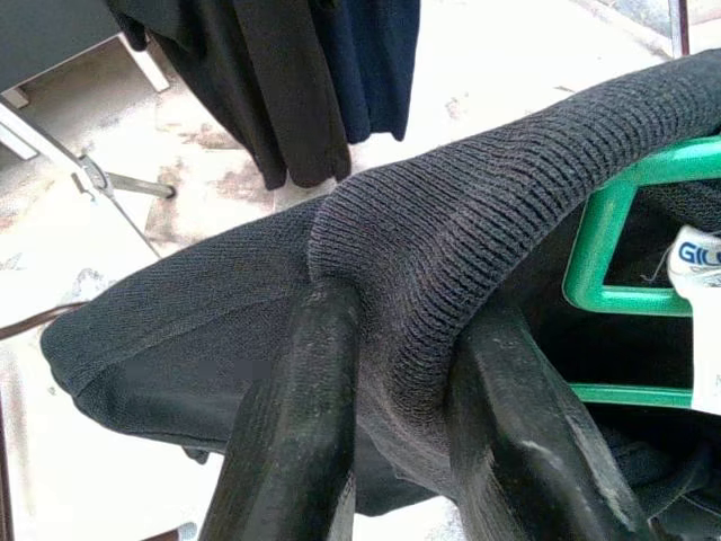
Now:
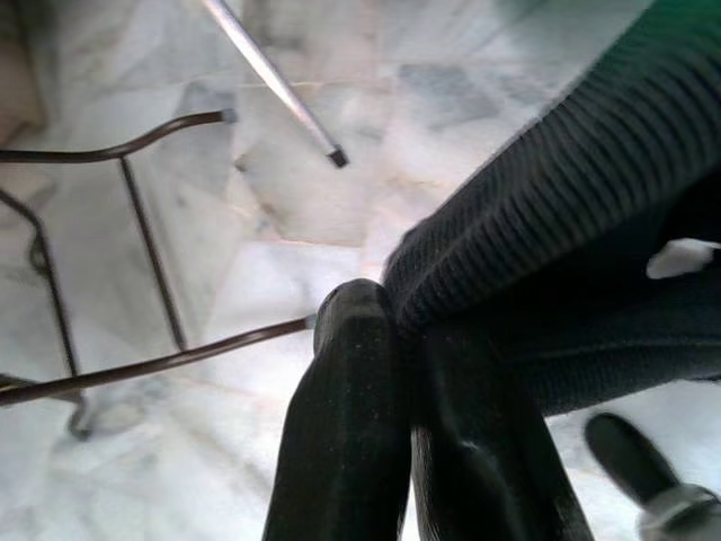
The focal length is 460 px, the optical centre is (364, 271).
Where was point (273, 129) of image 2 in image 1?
hidden
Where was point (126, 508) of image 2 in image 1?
out of view
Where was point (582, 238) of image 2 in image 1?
on the gripper
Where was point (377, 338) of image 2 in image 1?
on the gripper
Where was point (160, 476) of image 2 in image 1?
out of view
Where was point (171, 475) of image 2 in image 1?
out of view
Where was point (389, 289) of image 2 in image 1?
on the gripper
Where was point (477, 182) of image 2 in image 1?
on the gripper
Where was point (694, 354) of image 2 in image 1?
on the gripper
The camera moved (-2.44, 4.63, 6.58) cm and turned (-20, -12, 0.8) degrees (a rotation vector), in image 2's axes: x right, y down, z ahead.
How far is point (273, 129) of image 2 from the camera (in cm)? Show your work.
Same point in image 1: hidden, so can't triangulate
Estimated depth ≈ 90.5 cm
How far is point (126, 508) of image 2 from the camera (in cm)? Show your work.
Same point in image 1: out of view, so can't triangulate
Estimated depth ≈ 92.1 cm
